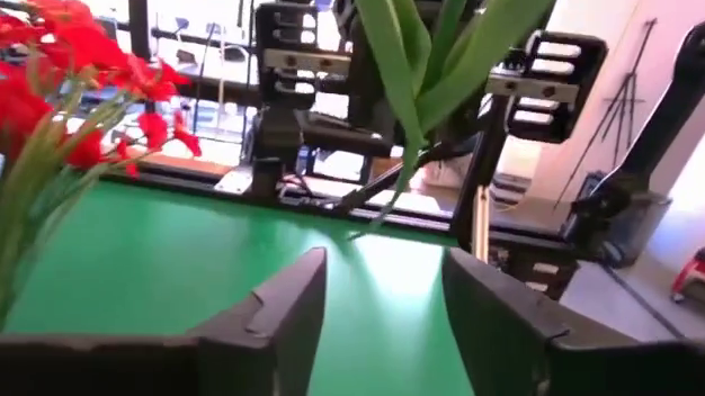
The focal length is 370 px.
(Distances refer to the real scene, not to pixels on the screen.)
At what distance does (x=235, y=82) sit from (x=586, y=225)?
2.672 ft

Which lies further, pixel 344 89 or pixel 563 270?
pixel 563 270

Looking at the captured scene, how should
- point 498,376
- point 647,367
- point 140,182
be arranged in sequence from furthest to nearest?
point 140,182 → point 498,376 → point 647,367

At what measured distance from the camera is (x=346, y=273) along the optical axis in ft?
1.719

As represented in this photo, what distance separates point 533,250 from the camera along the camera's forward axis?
0.661 m

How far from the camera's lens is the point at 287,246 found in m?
0.558

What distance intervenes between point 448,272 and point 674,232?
136.35 inches

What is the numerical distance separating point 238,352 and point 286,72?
197 mm

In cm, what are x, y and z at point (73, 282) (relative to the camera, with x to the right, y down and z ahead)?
(-32.0, 9.8, 41.6)

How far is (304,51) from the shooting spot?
8.25 inches

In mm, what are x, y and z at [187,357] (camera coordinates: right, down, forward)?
(-16, 15, 35)

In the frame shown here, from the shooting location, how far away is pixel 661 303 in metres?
2.254

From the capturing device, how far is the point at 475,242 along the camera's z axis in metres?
0.599

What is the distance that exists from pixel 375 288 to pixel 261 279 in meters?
0.154

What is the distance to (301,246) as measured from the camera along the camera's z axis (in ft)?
1.852

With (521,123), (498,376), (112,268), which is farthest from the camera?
(112,268)

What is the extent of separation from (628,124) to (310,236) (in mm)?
3309

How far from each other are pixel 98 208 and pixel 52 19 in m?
0.455

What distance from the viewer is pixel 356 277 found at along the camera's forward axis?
0.520m

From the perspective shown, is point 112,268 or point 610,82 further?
point 610,82

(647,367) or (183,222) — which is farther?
(183,222)

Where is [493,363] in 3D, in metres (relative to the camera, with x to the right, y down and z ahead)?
(0.029, 0.035, 0.075)

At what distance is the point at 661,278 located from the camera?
2.540 meters
